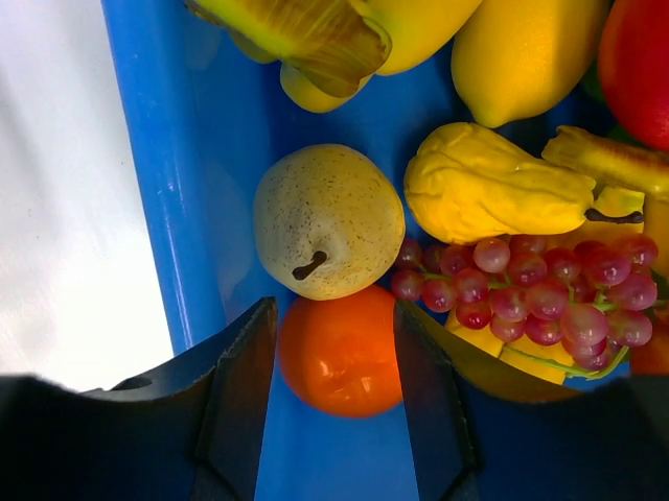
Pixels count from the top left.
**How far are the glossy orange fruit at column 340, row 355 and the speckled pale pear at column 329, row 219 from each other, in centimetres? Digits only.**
8.5

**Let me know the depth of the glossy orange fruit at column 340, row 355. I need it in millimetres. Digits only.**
212

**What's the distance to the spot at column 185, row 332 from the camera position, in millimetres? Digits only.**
125

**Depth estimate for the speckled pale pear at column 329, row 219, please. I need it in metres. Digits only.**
0.158

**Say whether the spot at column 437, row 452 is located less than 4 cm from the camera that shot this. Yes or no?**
no

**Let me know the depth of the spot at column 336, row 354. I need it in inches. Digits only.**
8.3

